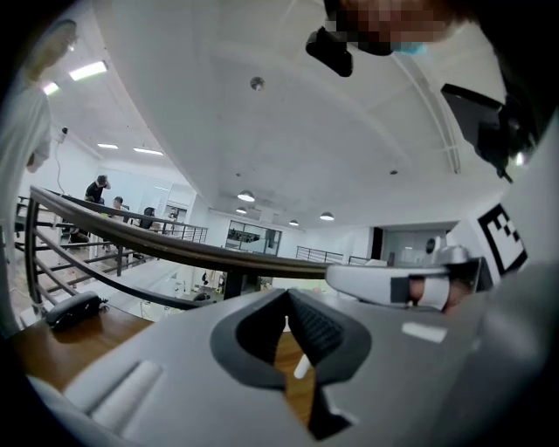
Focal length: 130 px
(1) Check whether the distance from the camera to point 396,185 exceeds 2.1 m.
Solution: Yes
(2) Which lies at a shorter distance from the camera: point 345,159 or point 288,240?
Solution: point 345,159
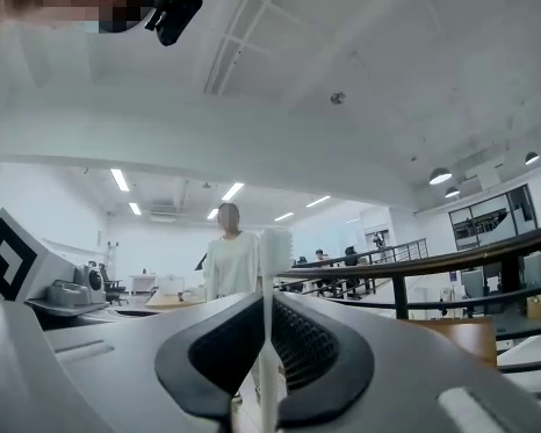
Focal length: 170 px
(3) Check whether the distance from the camera to point 261,73 exceeds 0.8 m.
Solution: Yes
(4) Which lies at a shorter distance from the camera: point 398,258 or point 333,50?
Solution: point 333,50
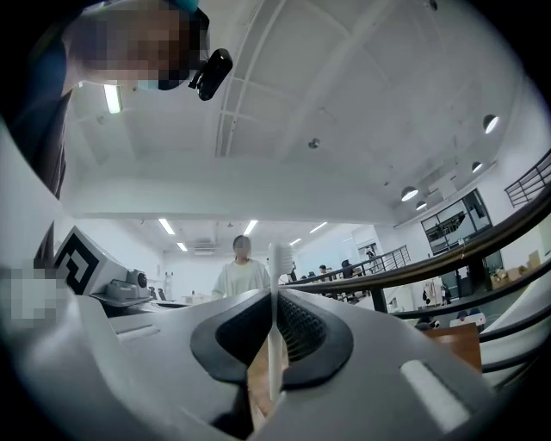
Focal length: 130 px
(5) Check whether the distance from the camera to point 201,171 exceeds 1 m.
Solution: Yes
(6) Which lies at a shorter distance from the camera: point 273,169 or point 190,158?
Solution: point 190,158
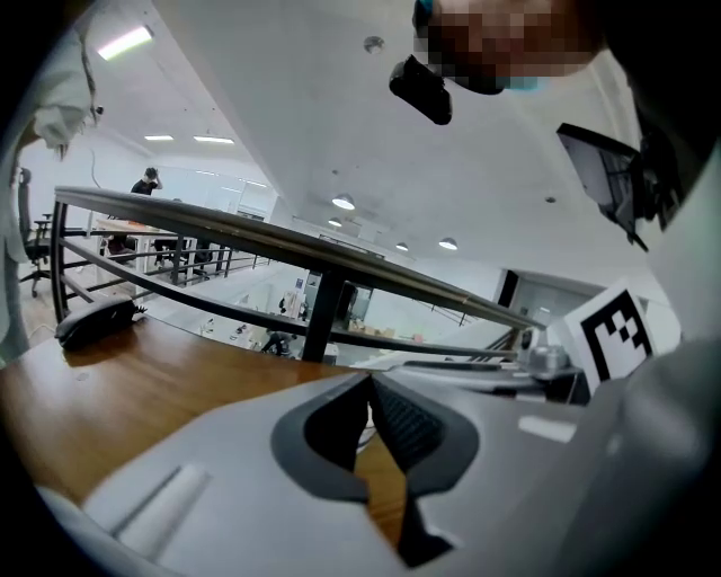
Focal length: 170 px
(7) Check whether the distance from the camera to point 336,237 exceeds 10 m.
Solution: No
(8) Which lies at a shorter distance from the camera: point 408,150 or point 424,290?
Solution: point 424,290
